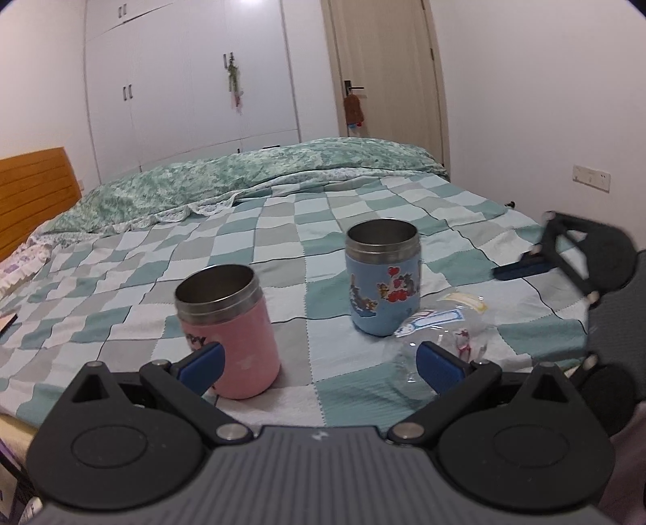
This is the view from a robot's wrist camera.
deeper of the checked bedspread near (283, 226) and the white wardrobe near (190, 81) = white wardrobe
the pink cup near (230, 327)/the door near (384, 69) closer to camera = pink cup
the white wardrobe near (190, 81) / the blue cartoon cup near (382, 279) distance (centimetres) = 229.2
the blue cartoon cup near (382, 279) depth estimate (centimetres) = 28.4
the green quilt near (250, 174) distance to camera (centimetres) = 103.9
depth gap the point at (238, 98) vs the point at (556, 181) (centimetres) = 66.2
